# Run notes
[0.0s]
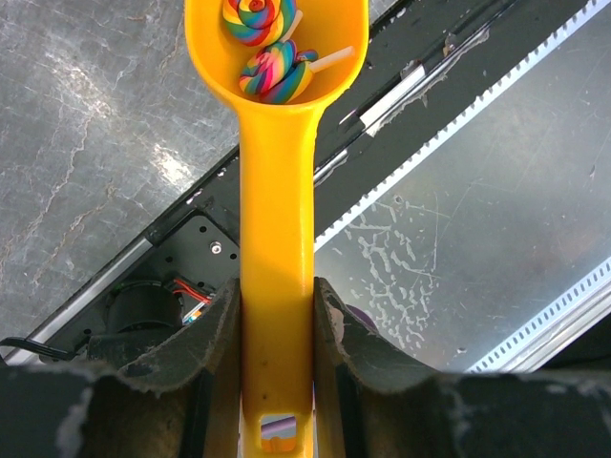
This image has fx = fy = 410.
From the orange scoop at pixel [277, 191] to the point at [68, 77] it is 23.7 centimeters.
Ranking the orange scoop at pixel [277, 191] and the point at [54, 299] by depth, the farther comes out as the point at [54, 299].
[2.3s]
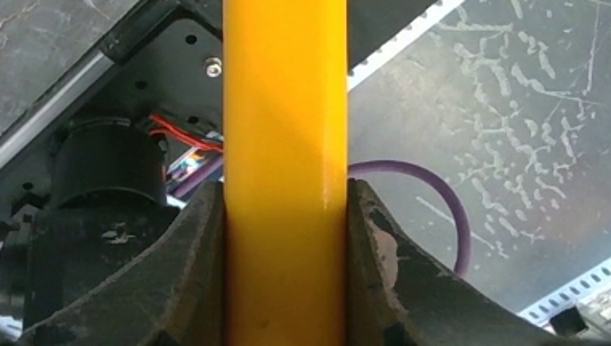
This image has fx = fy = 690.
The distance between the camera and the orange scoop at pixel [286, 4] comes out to 12.0 centimeters.
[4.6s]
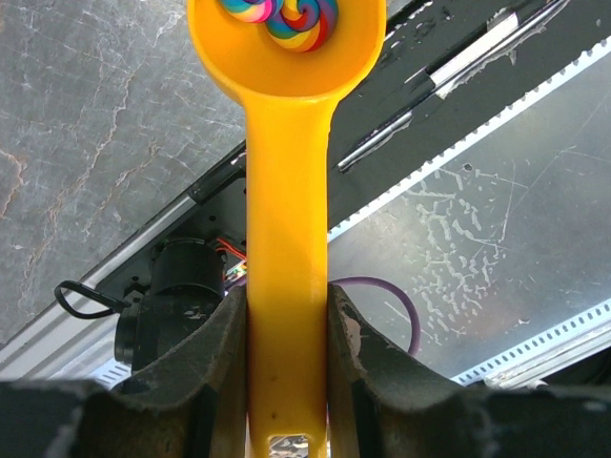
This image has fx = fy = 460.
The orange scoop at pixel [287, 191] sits 12.5 centimeters from the camera.
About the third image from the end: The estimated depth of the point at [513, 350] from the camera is 61.8 centimeters.
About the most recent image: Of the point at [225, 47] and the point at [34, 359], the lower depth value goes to the point at [225, 47].
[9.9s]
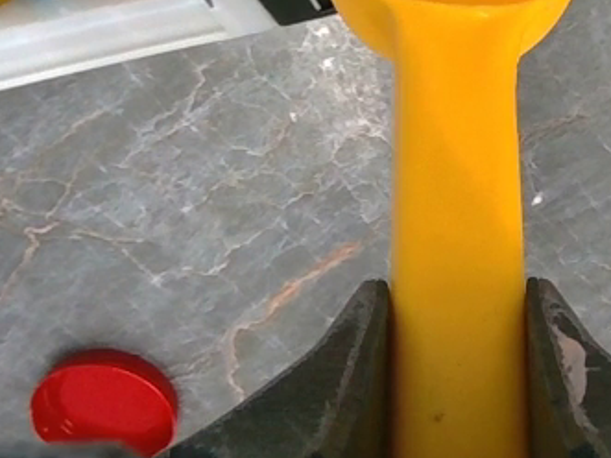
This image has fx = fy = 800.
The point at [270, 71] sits 31.5 centimeters from the camera.
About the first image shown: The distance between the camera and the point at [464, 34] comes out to 36.2 centimeters.
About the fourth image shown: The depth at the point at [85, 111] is 33.3 centimeters.
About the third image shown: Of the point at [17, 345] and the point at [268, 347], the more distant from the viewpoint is the point at [17, 345].
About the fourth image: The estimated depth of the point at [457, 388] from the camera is 12.0 centimeters.
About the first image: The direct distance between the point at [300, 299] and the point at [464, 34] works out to 33.5 centimeters.
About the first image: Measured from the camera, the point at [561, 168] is 47.8 centimeters away.
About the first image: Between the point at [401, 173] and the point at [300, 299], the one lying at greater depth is the point at [401, 173].
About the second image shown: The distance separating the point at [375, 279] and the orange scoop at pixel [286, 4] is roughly 5.3 centimeters.
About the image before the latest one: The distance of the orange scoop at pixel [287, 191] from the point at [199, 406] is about 7.3 centimeters.
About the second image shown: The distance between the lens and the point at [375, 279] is 9.2 centimeters.
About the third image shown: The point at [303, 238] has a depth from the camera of 12.4 centimeters.
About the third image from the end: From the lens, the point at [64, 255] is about 29.3 centimeters away.
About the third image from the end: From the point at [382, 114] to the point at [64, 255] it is 22.4 centimeters.
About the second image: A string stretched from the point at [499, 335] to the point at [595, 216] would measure 54.9 centimeters.
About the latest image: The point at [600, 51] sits 29.3 centimeters from the camera.
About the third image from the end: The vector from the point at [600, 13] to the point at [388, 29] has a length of 13.7 centimeters.
